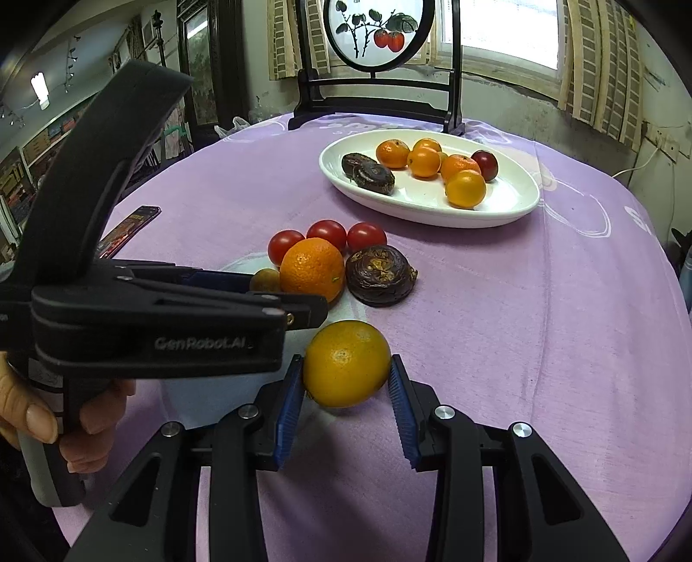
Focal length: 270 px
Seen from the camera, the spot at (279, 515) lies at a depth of 3.7 inches.
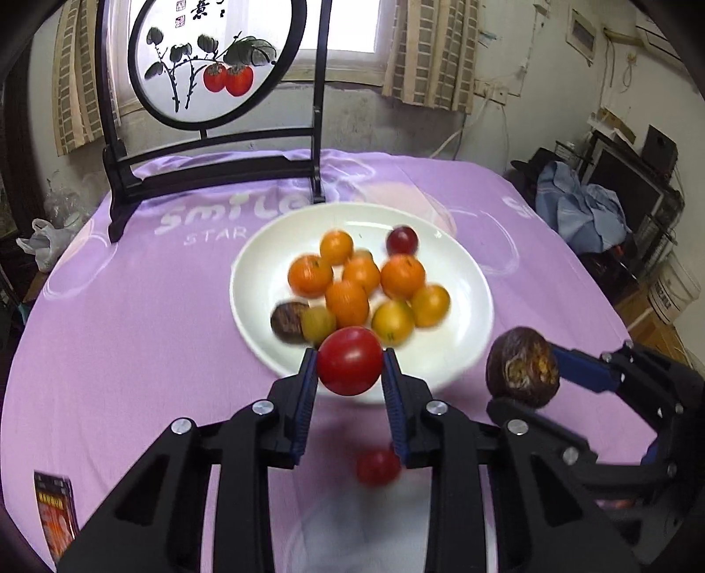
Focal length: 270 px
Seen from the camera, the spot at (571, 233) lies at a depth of 28.3 inches.
